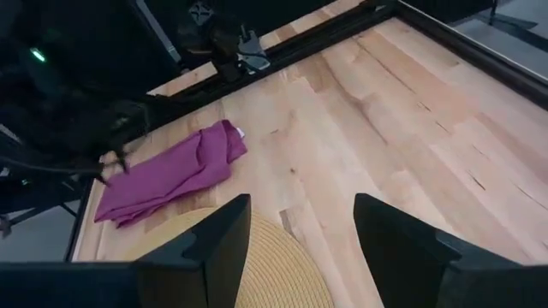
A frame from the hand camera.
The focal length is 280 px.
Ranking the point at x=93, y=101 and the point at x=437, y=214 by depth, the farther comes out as the point at x=93, y=101.
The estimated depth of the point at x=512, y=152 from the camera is 323mm.
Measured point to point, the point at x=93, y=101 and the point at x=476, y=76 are 545mm apart.
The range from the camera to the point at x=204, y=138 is 489mm.
